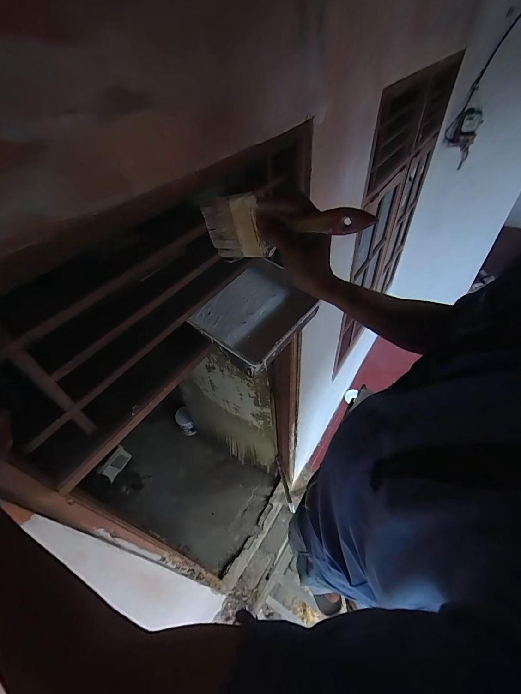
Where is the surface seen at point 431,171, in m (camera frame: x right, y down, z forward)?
(1.309, -1.344, 2.280)

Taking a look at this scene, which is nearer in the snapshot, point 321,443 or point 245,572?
point 245,572

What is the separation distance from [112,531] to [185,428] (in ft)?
6.39

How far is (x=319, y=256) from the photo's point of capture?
0.34 metres

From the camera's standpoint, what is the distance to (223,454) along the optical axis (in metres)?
2.48

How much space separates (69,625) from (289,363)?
108.8 centimetres

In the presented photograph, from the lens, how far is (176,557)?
945 mm

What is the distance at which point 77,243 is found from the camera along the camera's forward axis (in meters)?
0.35

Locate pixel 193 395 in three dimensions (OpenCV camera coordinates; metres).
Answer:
(-0.475, 0.347, 2.121)

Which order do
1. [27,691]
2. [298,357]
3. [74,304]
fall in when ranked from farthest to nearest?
[298,357], [74,304], [27,691]

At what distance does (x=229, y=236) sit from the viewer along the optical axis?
377 millimetres

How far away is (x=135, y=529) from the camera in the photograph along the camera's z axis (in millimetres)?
687

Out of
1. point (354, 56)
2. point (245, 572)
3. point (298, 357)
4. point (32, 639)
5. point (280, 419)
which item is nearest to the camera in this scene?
point (32, 639)

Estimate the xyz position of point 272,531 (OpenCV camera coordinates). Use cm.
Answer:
(8.5, 133.6, 215.3)

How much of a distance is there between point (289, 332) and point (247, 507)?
2029 millimetres

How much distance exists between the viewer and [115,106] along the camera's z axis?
31.5cm

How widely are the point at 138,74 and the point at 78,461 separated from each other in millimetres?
517

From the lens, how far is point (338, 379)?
112.38 inches

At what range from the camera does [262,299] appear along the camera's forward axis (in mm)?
738

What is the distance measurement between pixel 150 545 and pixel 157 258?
0.72 meters

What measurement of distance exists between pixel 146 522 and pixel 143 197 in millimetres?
2220

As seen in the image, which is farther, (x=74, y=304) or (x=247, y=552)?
(x=247, y=552)

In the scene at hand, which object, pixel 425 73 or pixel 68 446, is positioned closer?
pixel 68 446
